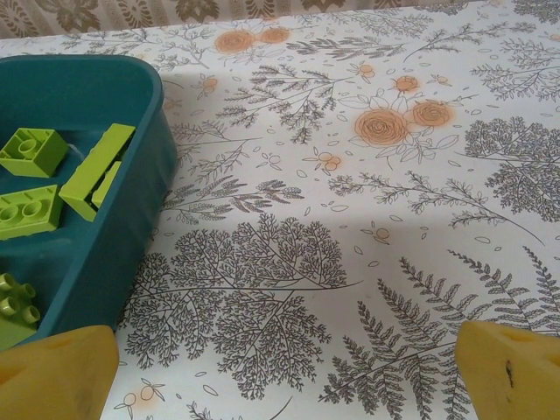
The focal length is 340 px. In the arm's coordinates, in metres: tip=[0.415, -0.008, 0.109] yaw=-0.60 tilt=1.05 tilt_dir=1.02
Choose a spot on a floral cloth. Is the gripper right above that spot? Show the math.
Floral cloth: pixel (362, 203)
Spot straight below the gripper: (302, 387)
Offset right in the picture ≈ 0.045 m
Offset up in the picture ≈ 0.107 m
Picture right, in the arm's axes = (cos(yaw), sin(yaw)) = (cos(-0.60), sin(-0.60)) = (0.825, -0.565)
Picture up, in the arm's axes = (-sin(yaw), cos(yaw)) = (0.565, 0.825)
Move = offset right * picture right + offset up * picture up = 0.045 * (0.825, -0.565) + 0.107 * (0.565, 0.825) = (0.098, 0.063) m
Target = tip + move = (0.415, -0.008) + (0.098, 0.063) = (0.513, 0.055) m
Length of the move = sqrt(0.098^2 + 0.063^2) = 0.117 m
Lined up (within 0.02 m)? 0.117 >= 0.02, so no
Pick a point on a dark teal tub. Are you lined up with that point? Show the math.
Dark teal tub: pixel (79, 266)
Spot straight below the gripper: (302, 387)
Offset right in the picture ≈ -0.089 m
Offset up in the picture ≈ 0.040 m
Picture right, in the arm's axes = (cos(yaw), sin(yaw)) = (cos(-0.60), sin(-0.60)) = (0.825, -0.565)
Picture up, in the arm's axes = (-sin(yaw), cos(yaw)) = (0.565, 0.825)
Move = offset right * picture right + offset up * picture up = -0.089 * (0.825, -0.565) + 0.040 * (0.565, 0.825) = (-0.051, 0.083) m
Target = tip + move = (0.415, -0.008) + (-0.051, 0.083) = (0.364, 0.075) m
Length of the move = sqrt((-0.051)^2 + 0.083^2) = 0.097 m
Lined up (within 0.02 m)? 0.097 >= 0.02, so no
